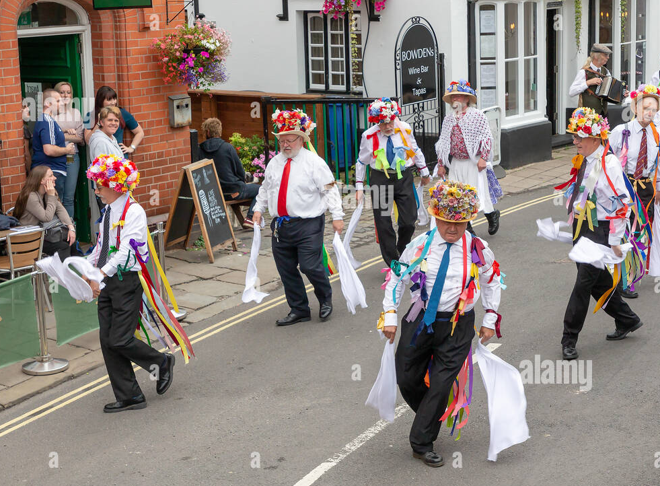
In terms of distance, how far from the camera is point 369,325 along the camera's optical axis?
9.37 meters

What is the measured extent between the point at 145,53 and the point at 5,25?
1905 millimetres

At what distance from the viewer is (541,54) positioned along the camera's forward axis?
59.1ft

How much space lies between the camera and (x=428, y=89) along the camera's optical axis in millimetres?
16306

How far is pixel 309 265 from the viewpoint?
9372 mm

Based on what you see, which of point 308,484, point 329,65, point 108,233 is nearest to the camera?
point 308,484

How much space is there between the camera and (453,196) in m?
6.26

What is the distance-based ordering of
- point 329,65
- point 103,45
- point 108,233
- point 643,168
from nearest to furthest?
point 108,233, point 643,168, point 103,45, point 329,65

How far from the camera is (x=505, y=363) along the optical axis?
6.50 meters

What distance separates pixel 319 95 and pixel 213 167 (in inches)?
230

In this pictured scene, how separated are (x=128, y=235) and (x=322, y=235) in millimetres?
2487

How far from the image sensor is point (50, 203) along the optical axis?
10.1 m

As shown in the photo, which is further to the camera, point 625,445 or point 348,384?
point 348,384

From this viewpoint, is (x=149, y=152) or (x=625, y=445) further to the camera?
(x=149, y=152)

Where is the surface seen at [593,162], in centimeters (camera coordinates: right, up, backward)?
(216, 66, -821)

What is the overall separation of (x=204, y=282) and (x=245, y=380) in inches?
121

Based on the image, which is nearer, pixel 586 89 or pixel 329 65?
pixel 586 89

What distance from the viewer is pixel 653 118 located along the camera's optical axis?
9.67m

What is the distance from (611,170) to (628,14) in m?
13.6

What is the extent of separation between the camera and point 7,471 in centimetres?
671

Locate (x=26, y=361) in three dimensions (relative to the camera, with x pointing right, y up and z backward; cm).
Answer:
(-263, -102, -881)

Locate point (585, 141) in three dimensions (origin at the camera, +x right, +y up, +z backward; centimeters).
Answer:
(210, 83, -820)

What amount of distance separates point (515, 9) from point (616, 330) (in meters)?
9.86
